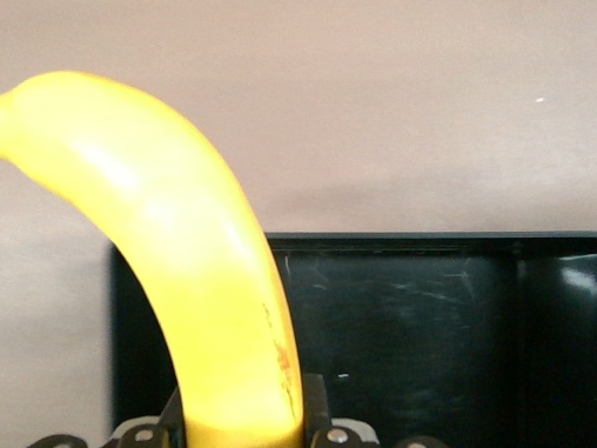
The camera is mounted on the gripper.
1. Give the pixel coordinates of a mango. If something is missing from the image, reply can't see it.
can't see it
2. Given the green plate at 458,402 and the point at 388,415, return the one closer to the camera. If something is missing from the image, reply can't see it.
can't see it
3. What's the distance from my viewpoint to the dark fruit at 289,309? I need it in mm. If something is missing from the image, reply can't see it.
can't see it
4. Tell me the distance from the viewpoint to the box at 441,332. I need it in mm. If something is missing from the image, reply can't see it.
The depth is 379 millimetres.
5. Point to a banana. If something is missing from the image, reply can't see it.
194,260
